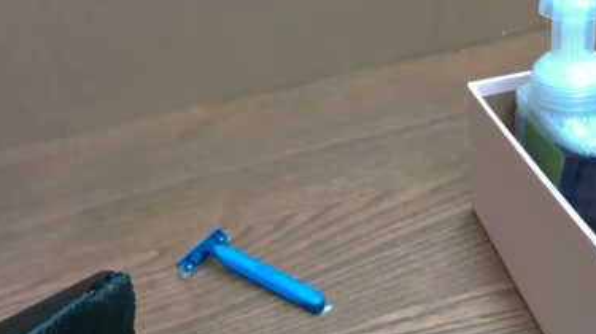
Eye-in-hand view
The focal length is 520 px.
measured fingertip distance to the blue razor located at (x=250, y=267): 26.2 centimetres
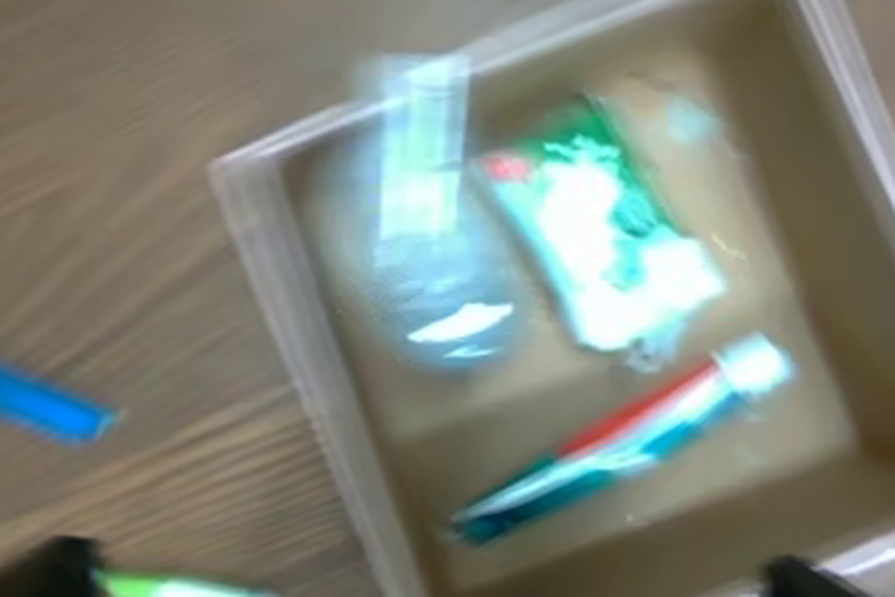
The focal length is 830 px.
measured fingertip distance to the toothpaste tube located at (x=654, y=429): 26.2 centimetres
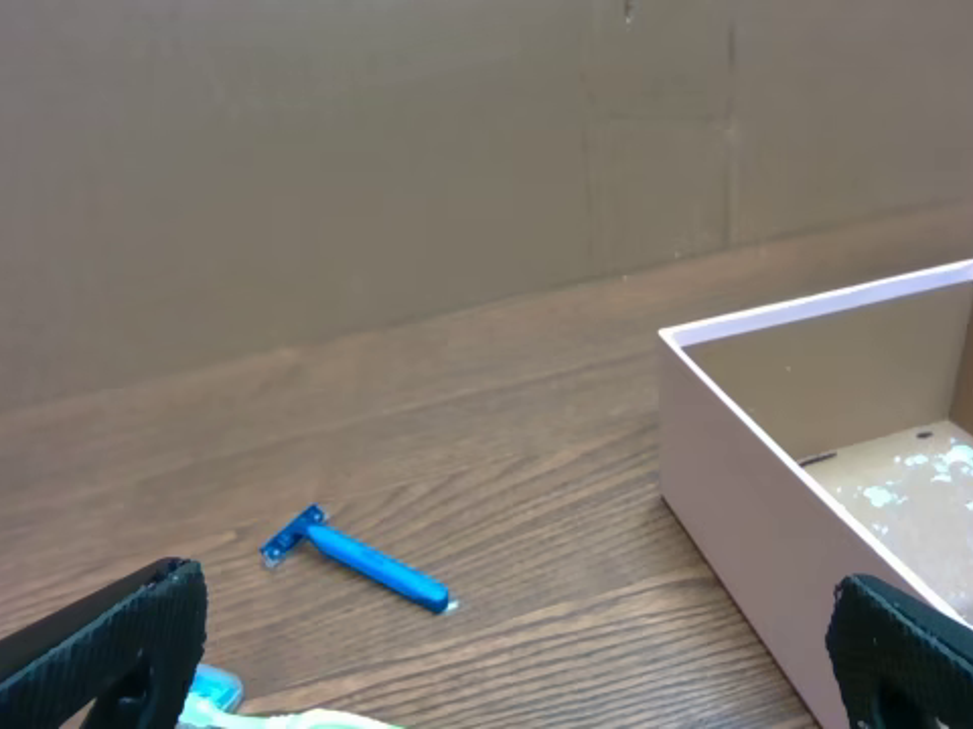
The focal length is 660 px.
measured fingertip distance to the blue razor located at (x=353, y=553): 26.1 centimetres
